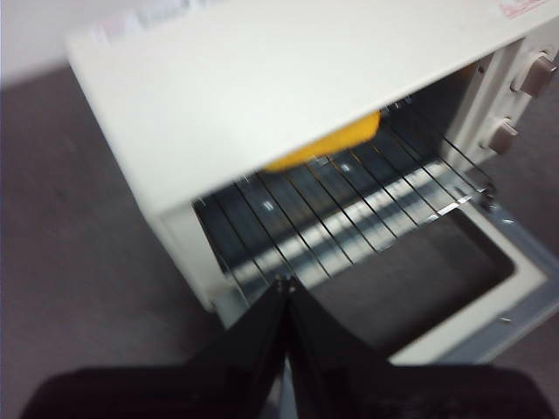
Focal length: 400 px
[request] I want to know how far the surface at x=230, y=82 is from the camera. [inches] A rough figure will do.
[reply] 11
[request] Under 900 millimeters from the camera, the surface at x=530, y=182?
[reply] Yes
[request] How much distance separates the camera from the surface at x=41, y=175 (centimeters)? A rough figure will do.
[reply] 49
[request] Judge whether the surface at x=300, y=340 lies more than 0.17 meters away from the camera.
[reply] No
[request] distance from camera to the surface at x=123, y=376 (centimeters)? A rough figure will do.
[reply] 6
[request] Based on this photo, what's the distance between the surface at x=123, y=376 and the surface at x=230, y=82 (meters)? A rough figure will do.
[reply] 0.25
